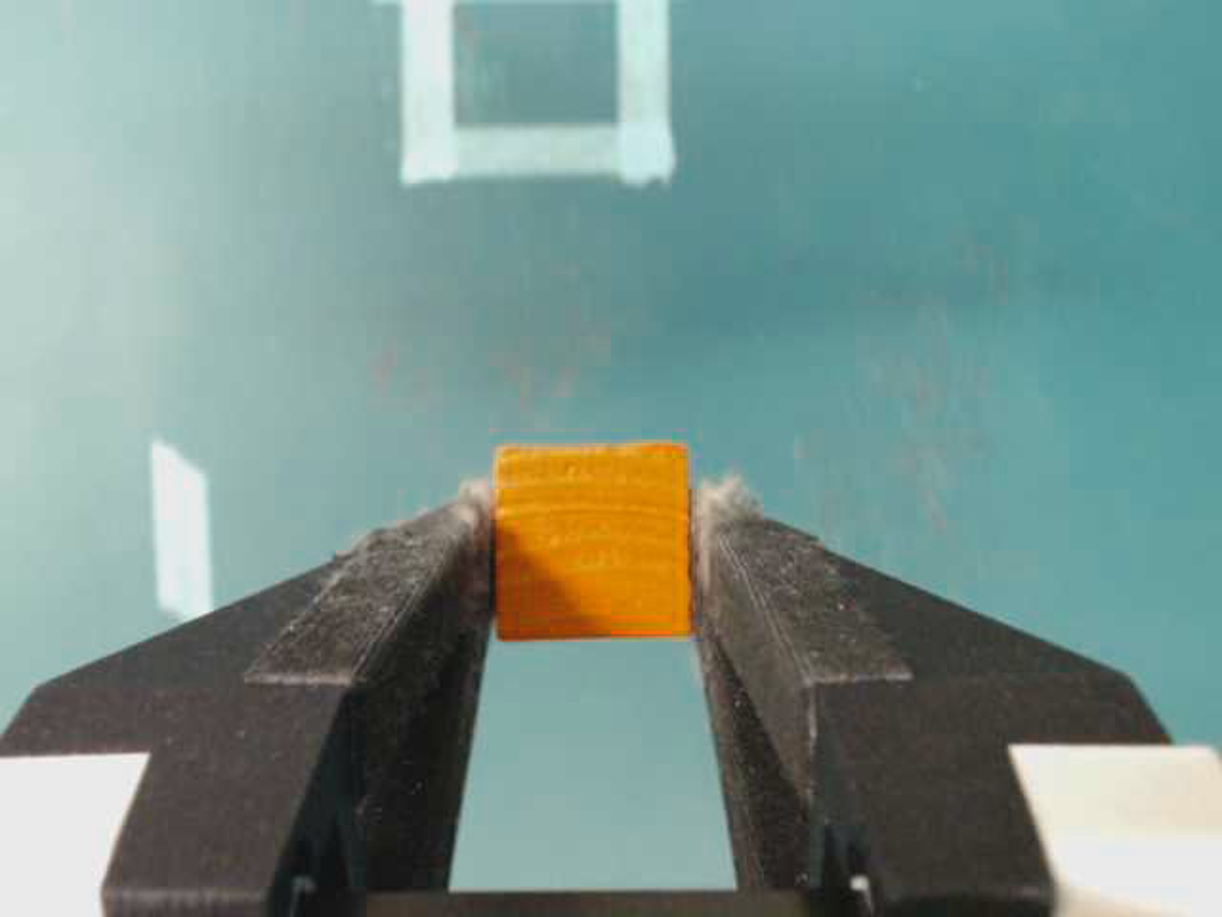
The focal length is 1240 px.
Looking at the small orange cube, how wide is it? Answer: about 2.2 cm
